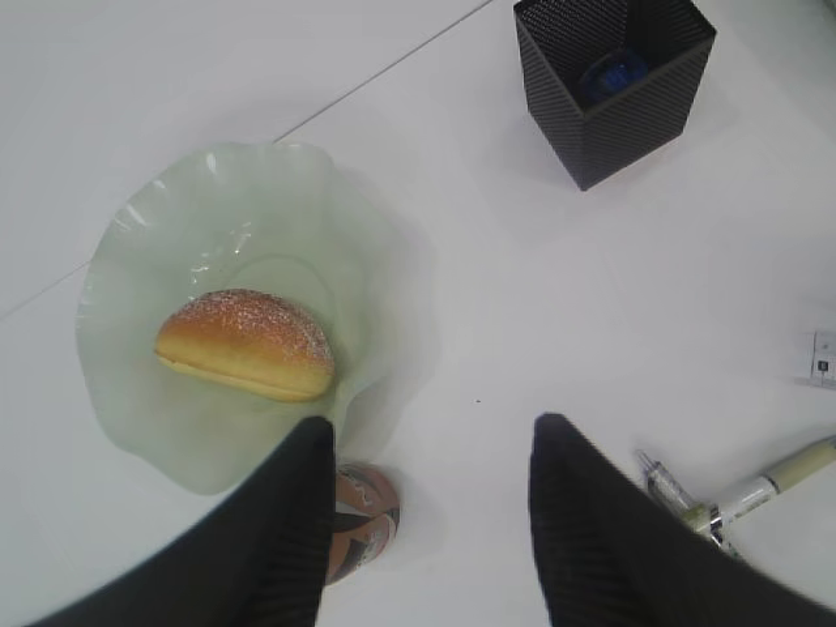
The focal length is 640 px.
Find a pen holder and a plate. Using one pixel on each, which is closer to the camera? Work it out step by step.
Pen holder: at (598, 131), depth: about 33.6 cm
Plate: at (263, 216), depth: about 44.5 cm
Depths: 33.6 < 44.5
Answer: pen holder
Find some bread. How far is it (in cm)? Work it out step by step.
Position in the image: (251, 340)
Edges: (170, 318), (334, 364)
Size in pixels = sqrt((334 - 170)^2 + (364 - 318)^2) = 170 px
Actual size: about 10.4 cm
Depth = focal length * actual size / size in pixels = 640 * 10.4 / 170 = 39.2 cm
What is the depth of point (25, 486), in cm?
46.9
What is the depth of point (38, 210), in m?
0.518
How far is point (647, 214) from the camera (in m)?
0.400
